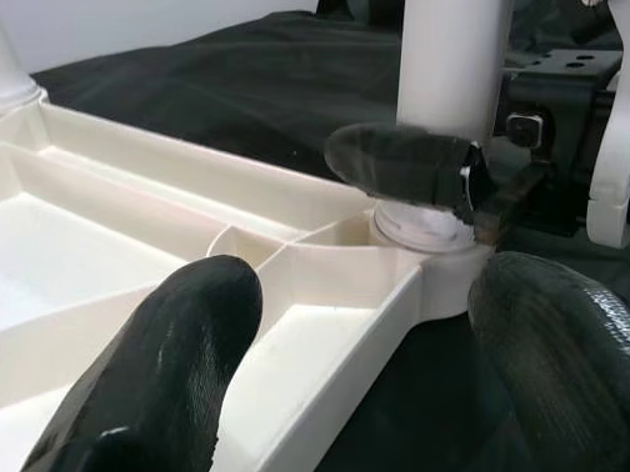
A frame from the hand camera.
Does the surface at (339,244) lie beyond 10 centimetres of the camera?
yes
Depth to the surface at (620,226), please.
15.7 centimetres
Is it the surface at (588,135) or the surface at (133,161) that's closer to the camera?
the surface at (588,135)
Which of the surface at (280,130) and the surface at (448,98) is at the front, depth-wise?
the surface at (448,98)
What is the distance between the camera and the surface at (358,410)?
19.5 centimetres
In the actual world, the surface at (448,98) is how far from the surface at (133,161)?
24.3 centimetres
